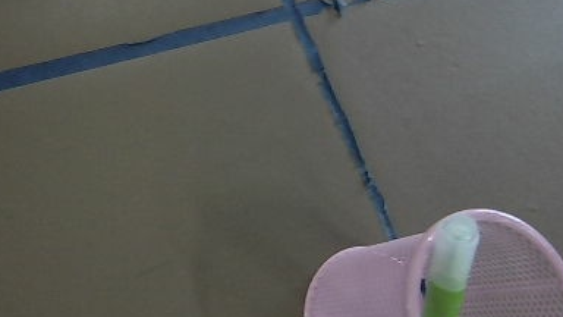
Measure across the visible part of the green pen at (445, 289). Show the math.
Real size ≈ 1.7 cm
Edge pixels: (425, 284), (463, 294)
Size in pixels = √((463 - 425)² + (294 - 284)²) = 39 px
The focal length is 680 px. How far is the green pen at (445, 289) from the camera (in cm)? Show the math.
Distance from the camera = focal length · real size / size in pixels = 680 · 1.7 / 39 = 29.6 cm
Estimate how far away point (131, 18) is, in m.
0.38
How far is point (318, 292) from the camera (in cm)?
35.6
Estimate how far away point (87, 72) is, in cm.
36.3
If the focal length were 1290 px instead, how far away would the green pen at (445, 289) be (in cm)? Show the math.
Distance from the camera = focal length · real size / size in pixels = 1290 · 1.7 / 39 = 56.2 cm
